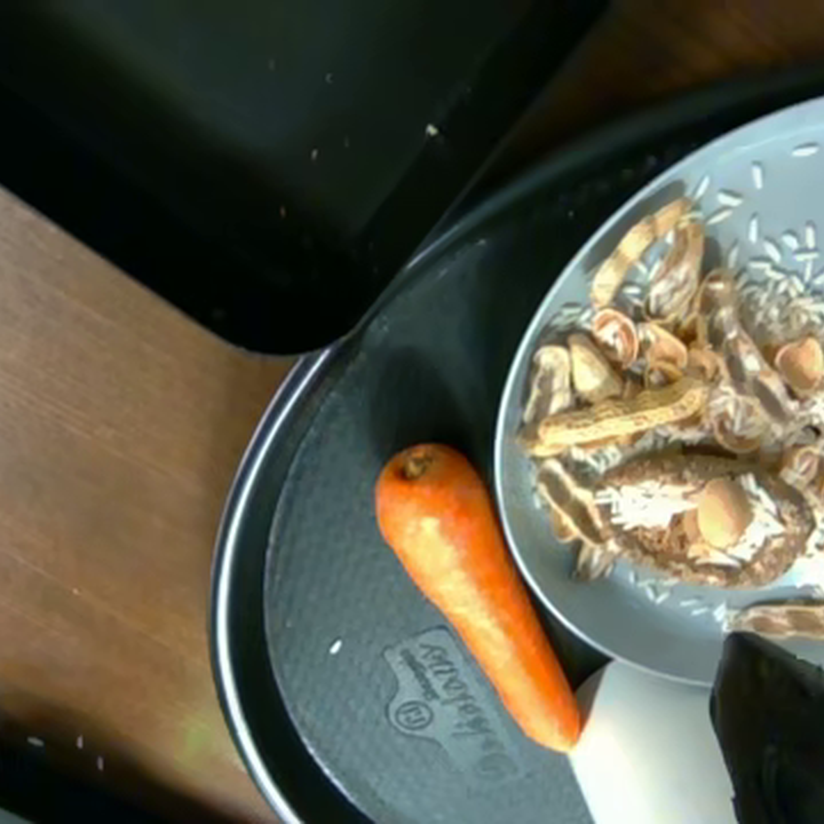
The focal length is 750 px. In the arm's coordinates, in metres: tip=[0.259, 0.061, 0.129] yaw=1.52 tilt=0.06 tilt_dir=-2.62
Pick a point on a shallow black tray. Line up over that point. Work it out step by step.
Shallow black tray: at (394, 390)
Where the gripper would land: (373, 358)
Gap right in the image: about 0.007 m
Gap up in the image: about -0.011 m
Image right, in the arm's axes = (cos(yaw), sin(yaw)) = (cos(1.52), sin(1.52)) = (0.051, 0.999)
Image up, in the arm's axes = (-sin(yaw), cos(yaw)) = (-0.999, 0.051)
Move = gap right * image right + gap up * image up = 0.007 * (0.051, 0.999) + (-0.011) * (-0.999, 0.051) = (0.011, 0.006) m
Goal = tip + move = (0.259, 0.061) + (0.011, 0.006) = (0.270, 0.067) m
Length of the move = sqrt(0.011^2 + 0.006^2) = 0.013 m
Already lined up (within 0.02 m)? 0.013 < 0.02, so yes
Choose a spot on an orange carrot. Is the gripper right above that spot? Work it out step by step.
Orange carrot: at (436, 513)
Where the gripper would land: (373, 358)
Gap right in the image: about 0.019 m
Gap up in the image: about -0.038 m
Image right, in the arm's axes = (cos(yaw), sin(yaw)) = (cos(1.52), sin(1.52)) = (0.051, 0.999)
Image up, in the arm's axes = (-sin(yaw), cos(yaw)) = (-0.999, 0.051)
Move = gap right * image right + gap up * image up = 0.019 * (0.051, 0.999) + (-0.038) * (-0.999, 0.051) = (0.039, 0.017) m
Goal = tip + move = (0.259, 0.061) + (0.039, 0.017) = (0.298, 0.078) m
Length of the move = sqrt(0.039^2 + 0.017^2) = 0.043 m
Lined up (within 0.02 m)? 0.043 >= 0.02, so no
